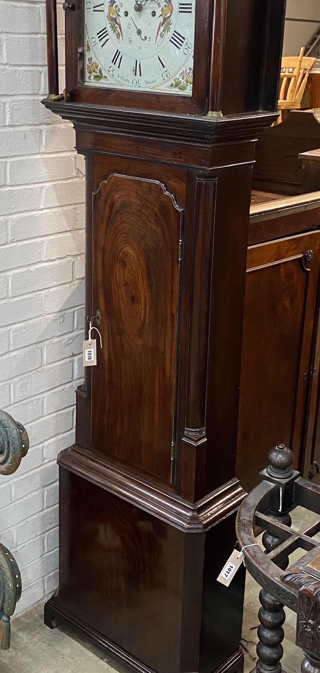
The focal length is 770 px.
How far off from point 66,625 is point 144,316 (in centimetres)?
93

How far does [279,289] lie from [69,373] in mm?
640

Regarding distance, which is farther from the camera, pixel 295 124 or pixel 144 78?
pixel 295 124

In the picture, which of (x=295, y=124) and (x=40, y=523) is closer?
(x=40, y=523)

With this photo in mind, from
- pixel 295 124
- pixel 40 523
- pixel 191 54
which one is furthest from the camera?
pixel 295 124

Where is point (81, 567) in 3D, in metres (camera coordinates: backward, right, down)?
(-2.06, -0.20, 0.59)

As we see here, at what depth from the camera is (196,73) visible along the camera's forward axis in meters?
1.43

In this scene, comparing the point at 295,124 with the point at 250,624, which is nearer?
the point at 250,624

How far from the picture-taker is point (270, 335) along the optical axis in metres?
2.23

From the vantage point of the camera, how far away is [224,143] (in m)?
1.48

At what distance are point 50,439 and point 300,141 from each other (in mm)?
1611

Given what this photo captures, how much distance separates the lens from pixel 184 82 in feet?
4.81

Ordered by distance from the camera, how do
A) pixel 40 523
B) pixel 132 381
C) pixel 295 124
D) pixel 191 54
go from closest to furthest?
1. pixel 191 54
2. pixel 132 381
3. pixel 40 523
4. pixel 295 124

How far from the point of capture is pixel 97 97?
5.41 feet

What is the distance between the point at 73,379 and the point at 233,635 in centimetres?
76

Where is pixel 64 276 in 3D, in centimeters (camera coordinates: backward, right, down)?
(-200, -25, -16)

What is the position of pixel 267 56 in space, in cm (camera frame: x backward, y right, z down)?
(-152, 22, -57)

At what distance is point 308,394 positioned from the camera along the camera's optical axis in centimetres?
253

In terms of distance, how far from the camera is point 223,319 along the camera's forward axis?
168 cm

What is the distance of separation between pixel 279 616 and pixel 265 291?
34.0 inches

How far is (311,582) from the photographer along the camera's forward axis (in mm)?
1291

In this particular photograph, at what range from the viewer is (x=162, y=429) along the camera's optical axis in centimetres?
178

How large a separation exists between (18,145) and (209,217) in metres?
0.54
